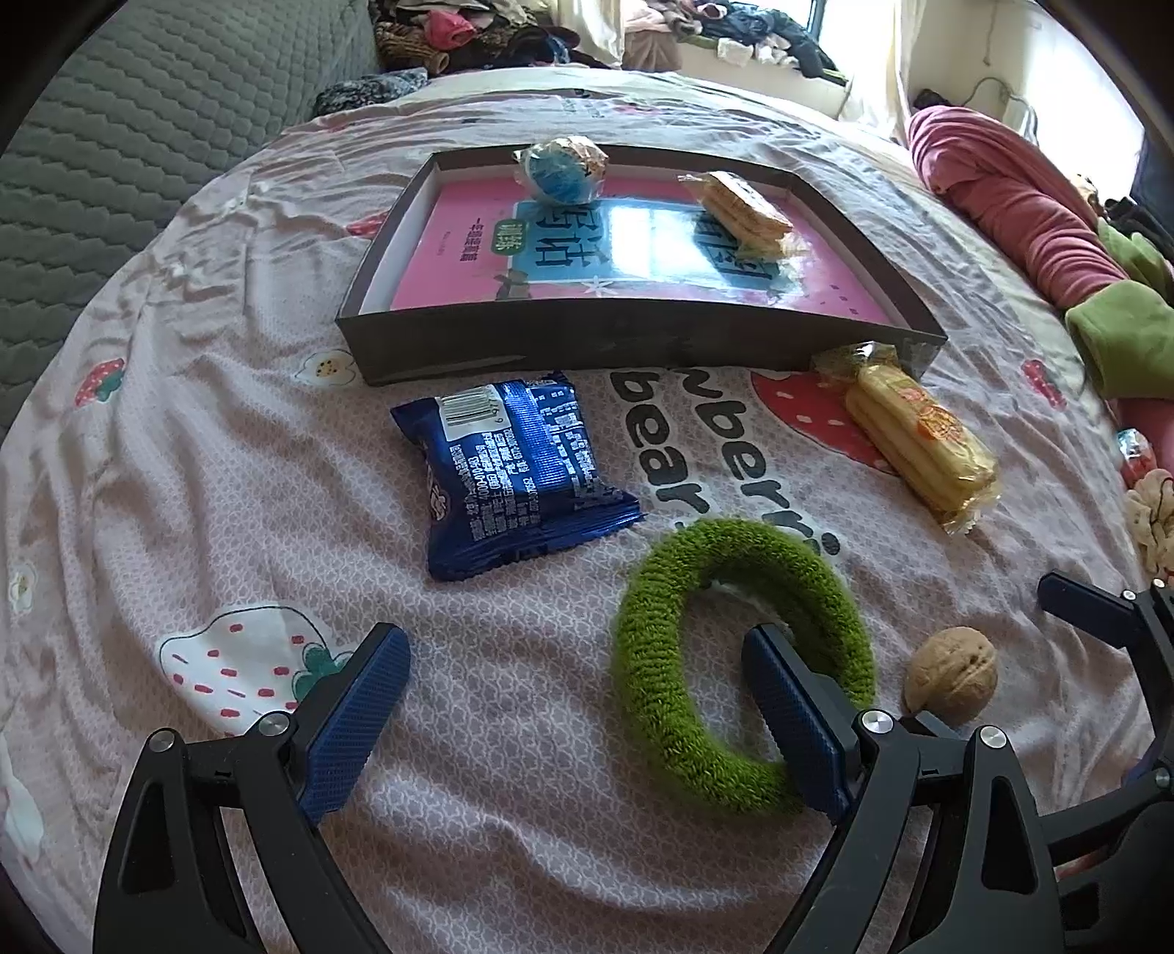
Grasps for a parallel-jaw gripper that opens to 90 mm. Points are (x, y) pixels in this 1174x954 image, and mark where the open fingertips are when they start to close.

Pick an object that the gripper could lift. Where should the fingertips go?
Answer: [[398, 484], [610, 415]]

